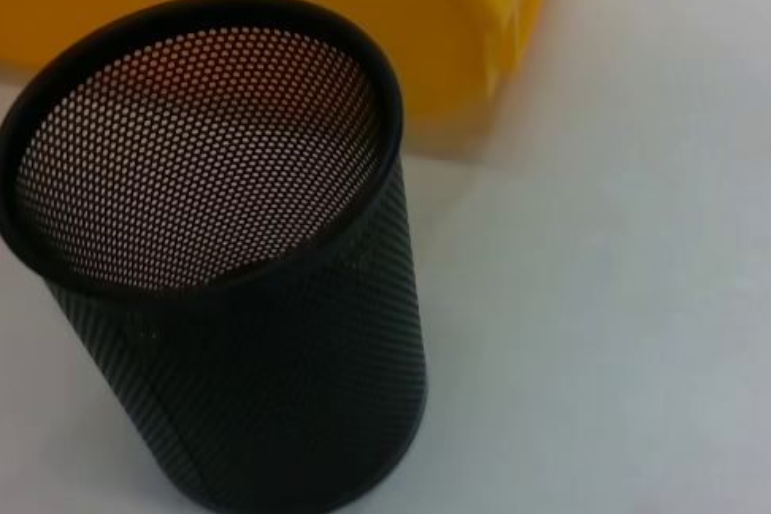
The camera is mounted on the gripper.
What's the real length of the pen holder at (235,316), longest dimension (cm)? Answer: 13
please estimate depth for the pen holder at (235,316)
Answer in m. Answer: 0.17
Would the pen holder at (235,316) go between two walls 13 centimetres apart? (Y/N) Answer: Y.
